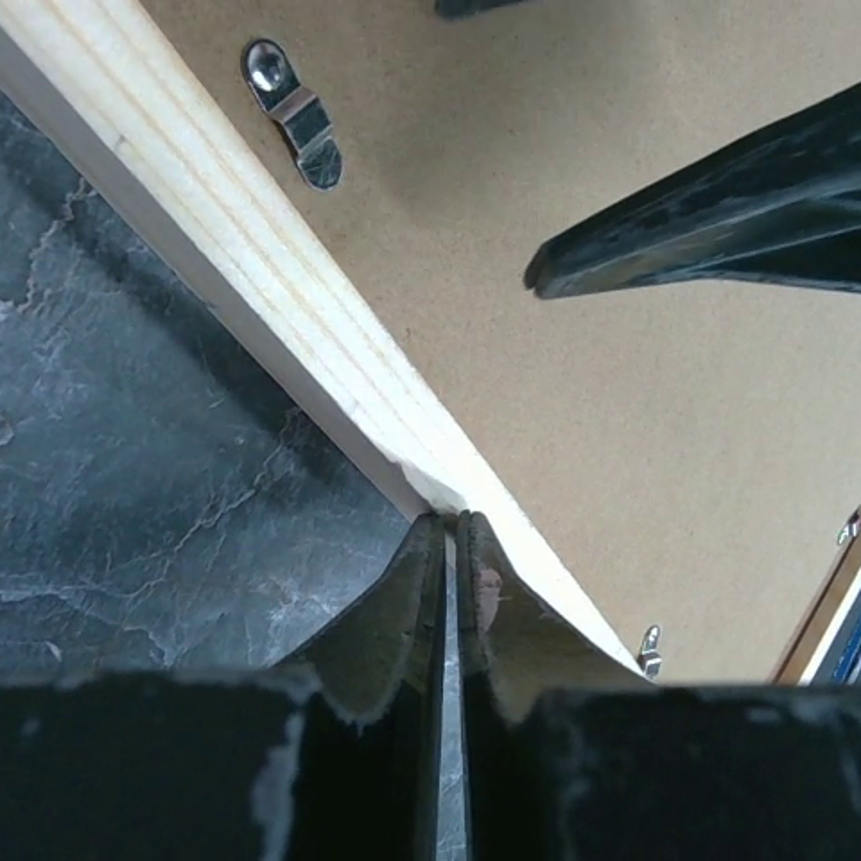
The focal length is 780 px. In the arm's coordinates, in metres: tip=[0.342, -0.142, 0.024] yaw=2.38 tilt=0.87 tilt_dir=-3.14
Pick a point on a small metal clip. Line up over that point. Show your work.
Small metal clip: pixel (286, 99)
Spot straight below the gripper: (394, 502)
Gap right in the picture ≈ -0.026 m
Gap up in the picture ≈ 0.076 m
Picture right, in the arm's axes = (cos(yaw), sin(yaw)) = (cos(2.38), sin(2.38)) = (-0.724, 0.690)
Picture up, in the arm's axes = (-sin(yaw), cos(yaw)) = (-0.690, -0.724)
Move = gap right × picture right + gap up × picture up = -0.026 × (-0.724, 0.690) + 0.076 × (-0.690, -0.724) = (-0.034, -0.073) m
Target = tip + move = (0.342, -0.142) + (-0.034, -0.073) = (0.308, -0.215) m
Distance to move = √((-0.034)² + (-0.073)²) = 0.081 m
Already lined up (within 0.02 m)? 0.081 ≥ 0.02, so no
